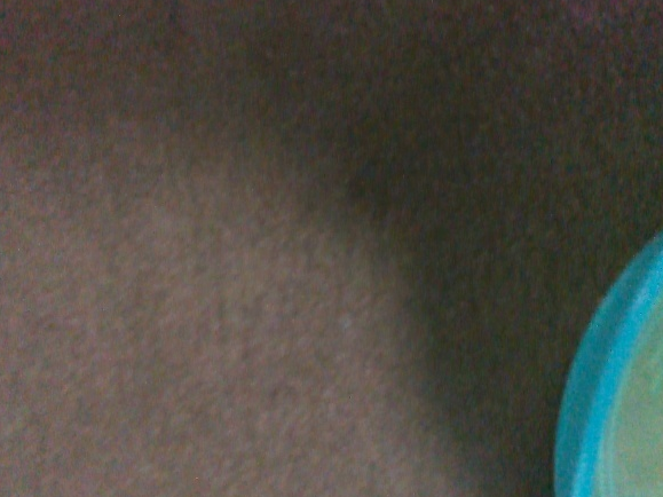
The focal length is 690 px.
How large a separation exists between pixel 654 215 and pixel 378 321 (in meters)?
0.049

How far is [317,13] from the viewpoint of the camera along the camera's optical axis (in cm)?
11.9

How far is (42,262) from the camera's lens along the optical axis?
12.0 centimetres

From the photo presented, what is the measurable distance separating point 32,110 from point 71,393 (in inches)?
1.91

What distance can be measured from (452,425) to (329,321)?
2.7 cm

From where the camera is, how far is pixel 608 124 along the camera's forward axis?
117 mm

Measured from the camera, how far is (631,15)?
11.7 cm

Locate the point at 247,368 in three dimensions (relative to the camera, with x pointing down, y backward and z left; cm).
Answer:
(2.0, -11.8, 1.4)

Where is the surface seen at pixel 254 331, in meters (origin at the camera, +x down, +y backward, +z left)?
(0.014, -0.118, 0.013)

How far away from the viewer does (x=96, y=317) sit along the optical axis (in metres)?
0.119

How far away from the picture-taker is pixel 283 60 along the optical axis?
11.9cm

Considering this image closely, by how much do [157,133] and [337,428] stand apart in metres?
0.059

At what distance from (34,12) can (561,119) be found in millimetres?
91

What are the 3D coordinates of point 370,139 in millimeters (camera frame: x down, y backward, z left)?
(-19, -118, -7)

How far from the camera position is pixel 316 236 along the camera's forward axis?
118 millimetres

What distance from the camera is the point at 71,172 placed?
120 millimetres

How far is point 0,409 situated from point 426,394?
2.82 inches

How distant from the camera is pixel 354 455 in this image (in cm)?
11.6
